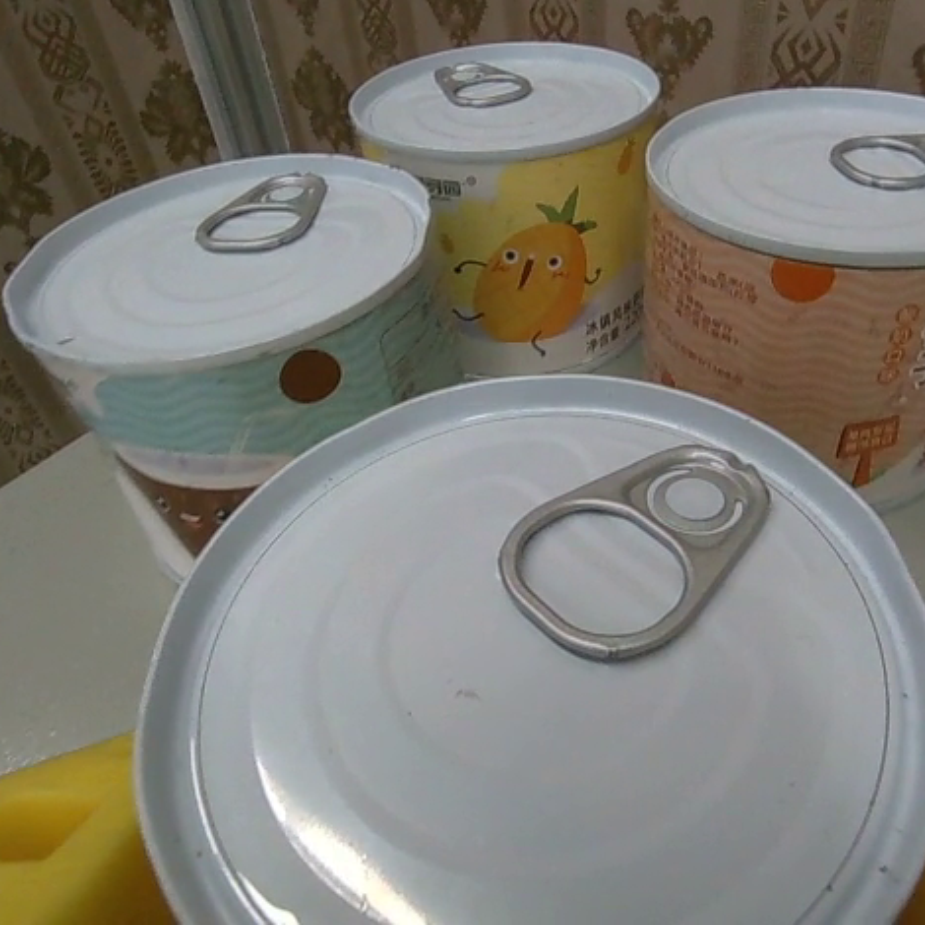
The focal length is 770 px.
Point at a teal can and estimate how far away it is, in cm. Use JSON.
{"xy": [223, 355], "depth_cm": 11.2}
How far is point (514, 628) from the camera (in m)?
0.076
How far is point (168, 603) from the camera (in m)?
0.157
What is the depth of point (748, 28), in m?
0.349
